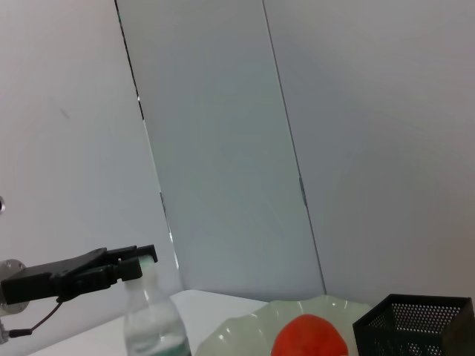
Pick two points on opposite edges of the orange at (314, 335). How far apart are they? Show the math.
Real size ≈ 6.9 cm
Opposite edges: (277, 335), (340, 335)
Size in pixels = 340 - 277 = 63 px
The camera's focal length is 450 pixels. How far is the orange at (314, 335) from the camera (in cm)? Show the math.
Depth = focal length × real size / size in pixels = 450 × 6.9 / 63 = 49.3 cm
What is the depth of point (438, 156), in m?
0.548
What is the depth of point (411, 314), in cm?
40.3
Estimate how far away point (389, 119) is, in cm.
58.5
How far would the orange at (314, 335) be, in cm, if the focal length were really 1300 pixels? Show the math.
Depth = focal length × real size / size in pixels = 1300 × 6.9 / 63 = 142.4 cm
